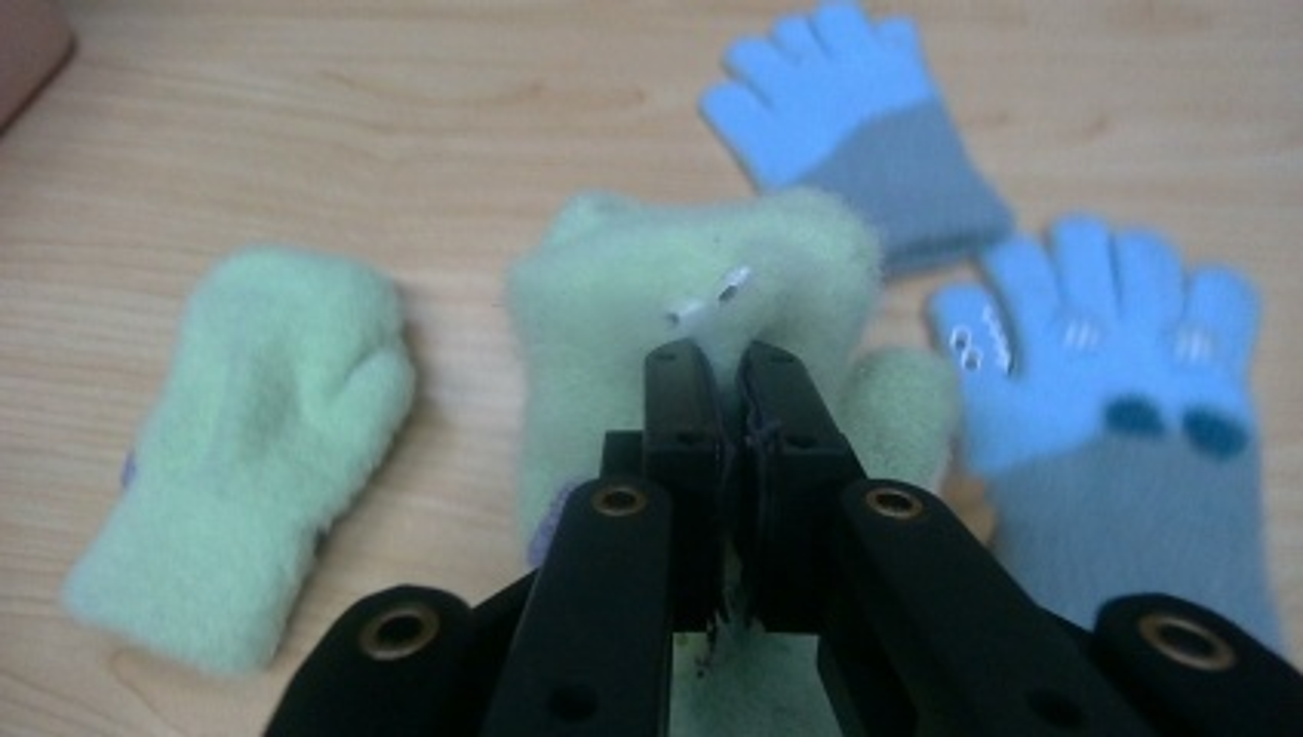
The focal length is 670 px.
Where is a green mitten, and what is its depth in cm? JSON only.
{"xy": [284, 406], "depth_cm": 18.0}
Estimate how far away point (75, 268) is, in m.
0.237
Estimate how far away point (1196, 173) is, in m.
0.223
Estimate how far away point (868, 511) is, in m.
0.069
